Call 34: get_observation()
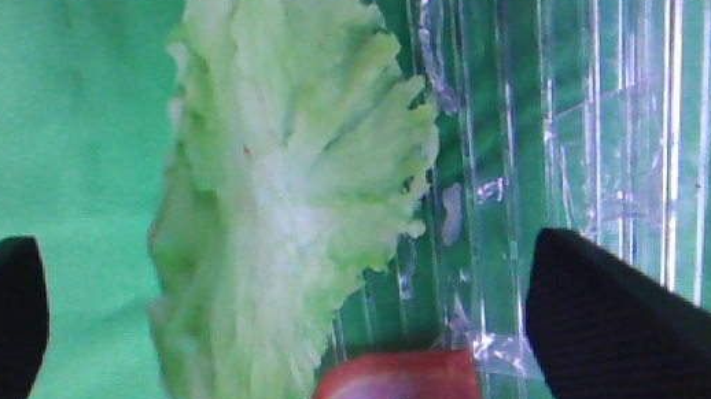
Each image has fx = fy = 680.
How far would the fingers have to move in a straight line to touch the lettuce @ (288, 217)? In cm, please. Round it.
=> 5 centimetres.
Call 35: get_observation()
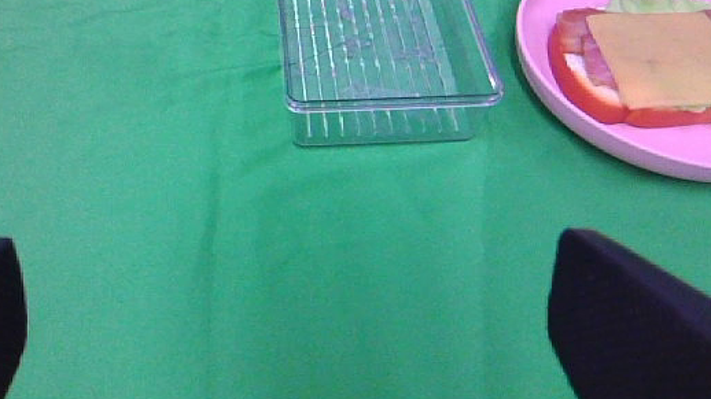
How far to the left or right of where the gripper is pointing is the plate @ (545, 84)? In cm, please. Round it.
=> Right by 18 centimetres.
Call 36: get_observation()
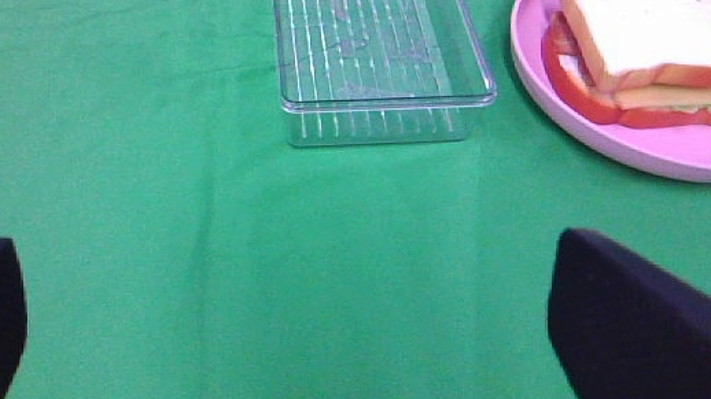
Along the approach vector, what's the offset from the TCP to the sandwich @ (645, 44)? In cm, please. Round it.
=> 32 centimetres.
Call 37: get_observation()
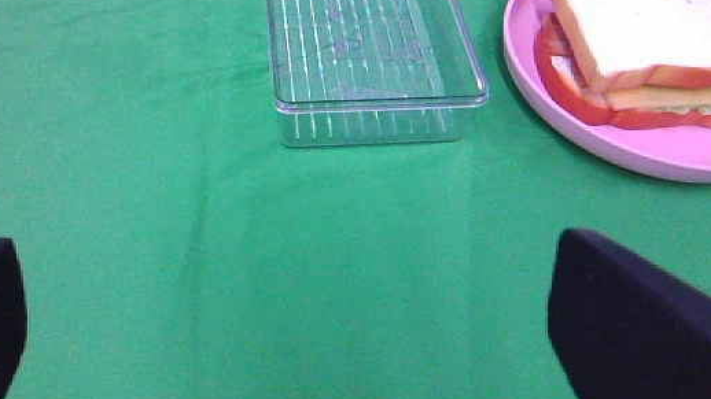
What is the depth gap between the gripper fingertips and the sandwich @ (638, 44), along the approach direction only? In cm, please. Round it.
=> 32 centimetres.
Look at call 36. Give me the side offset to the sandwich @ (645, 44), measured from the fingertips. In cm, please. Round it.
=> Right by 24 centimetres.
